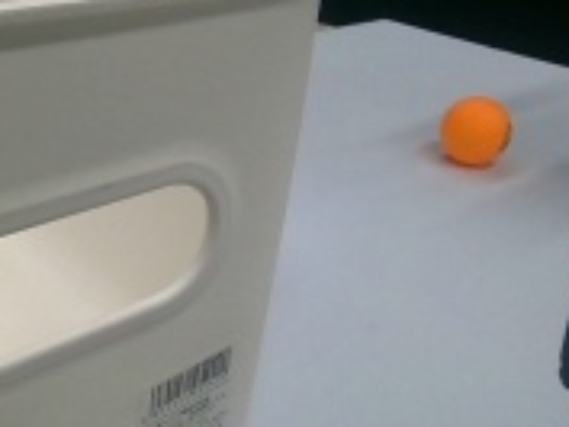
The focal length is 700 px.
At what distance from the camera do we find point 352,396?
258 mm

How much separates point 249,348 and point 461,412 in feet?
0.336

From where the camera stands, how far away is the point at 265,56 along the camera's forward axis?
14.8 cm

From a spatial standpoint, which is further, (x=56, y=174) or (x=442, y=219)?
(x=442, y=219)

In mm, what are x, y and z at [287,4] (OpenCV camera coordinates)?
(0, -43, 146)

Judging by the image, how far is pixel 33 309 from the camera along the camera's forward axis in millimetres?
269

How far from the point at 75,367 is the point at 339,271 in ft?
0.648

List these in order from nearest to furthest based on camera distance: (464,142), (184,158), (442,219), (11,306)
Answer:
1. (184,158)
2. (11,306)
3. (442,219)
4. (464,142)

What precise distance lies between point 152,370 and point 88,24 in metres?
0.088

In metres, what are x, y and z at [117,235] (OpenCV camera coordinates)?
(-0.064, 0.009, 0.260)

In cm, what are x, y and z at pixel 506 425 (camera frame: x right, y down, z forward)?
(7.5, 7.3, 25.9)

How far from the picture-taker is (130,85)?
12.3cm

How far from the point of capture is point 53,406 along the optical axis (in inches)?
5.67

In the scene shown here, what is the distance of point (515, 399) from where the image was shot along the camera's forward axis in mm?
271

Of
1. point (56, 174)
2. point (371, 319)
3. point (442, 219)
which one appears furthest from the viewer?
point (442, 219)

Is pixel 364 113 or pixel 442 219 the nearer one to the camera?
pixel 442 219

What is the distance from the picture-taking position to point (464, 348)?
293 millimetres

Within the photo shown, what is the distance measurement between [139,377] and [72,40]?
0.086 m

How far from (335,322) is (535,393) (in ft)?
0.248

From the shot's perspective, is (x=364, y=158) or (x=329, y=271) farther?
(x=364, y=158)

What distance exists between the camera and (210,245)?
0.163 metres

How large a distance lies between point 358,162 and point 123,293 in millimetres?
215

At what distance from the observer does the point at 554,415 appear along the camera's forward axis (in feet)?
0.873
